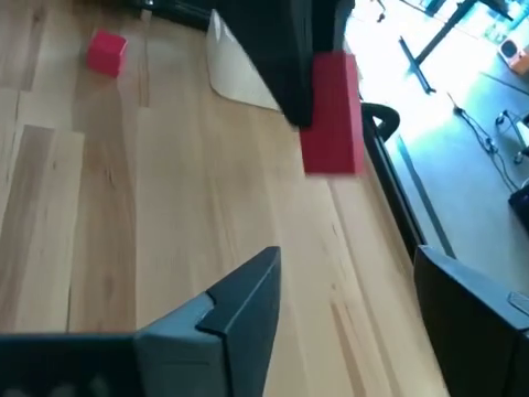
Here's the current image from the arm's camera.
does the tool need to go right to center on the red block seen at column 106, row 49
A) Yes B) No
B
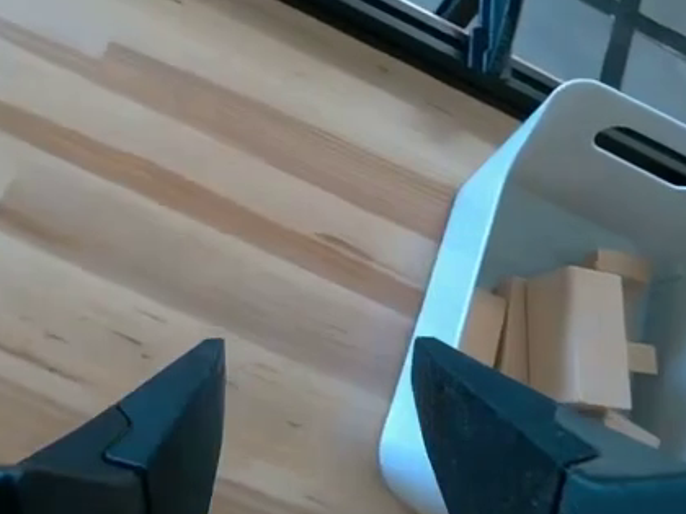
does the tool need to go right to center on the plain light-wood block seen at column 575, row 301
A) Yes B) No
A
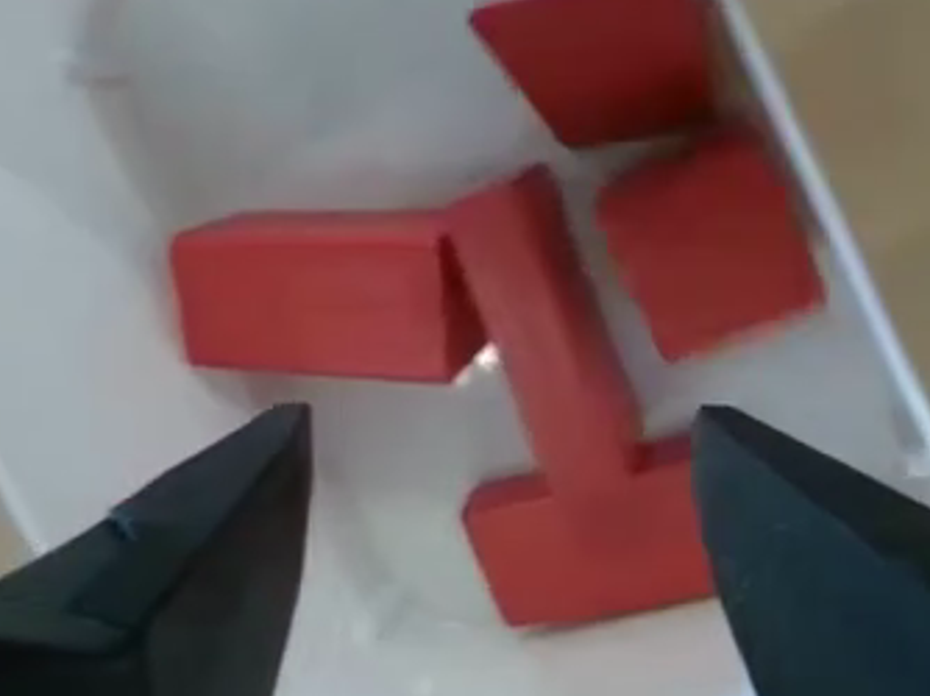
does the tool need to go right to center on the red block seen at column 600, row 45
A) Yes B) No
A
